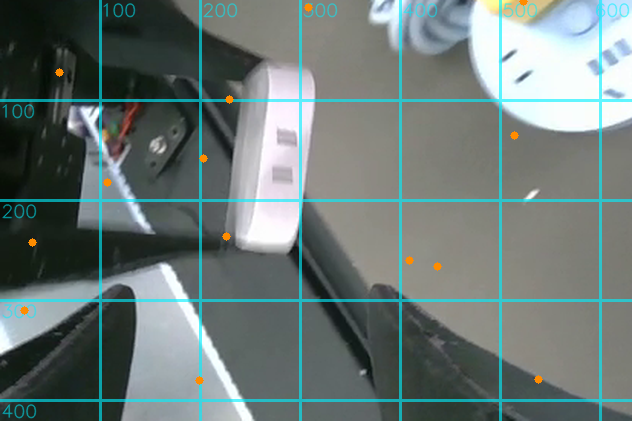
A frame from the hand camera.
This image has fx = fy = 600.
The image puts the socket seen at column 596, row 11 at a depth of 26 cm.
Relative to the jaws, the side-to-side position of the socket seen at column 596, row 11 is 15 cm right.
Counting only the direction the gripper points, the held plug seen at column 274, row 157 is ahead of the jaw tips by 6 cm.
